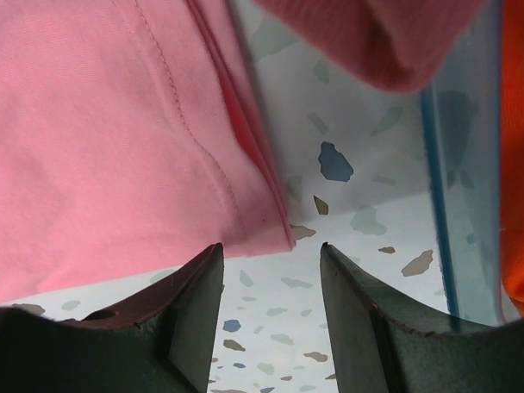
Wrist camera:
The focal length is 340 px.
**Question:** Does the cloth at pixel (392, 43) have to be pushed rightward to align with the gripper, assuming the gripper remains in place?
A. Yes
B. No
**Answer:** B.

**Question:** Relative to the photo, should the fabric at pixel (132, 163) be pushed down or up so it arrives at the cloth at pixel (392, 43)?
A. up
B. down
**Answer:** A.

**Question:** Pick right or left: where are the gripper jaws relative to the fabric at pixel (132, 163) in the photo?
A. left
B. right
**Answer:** B.

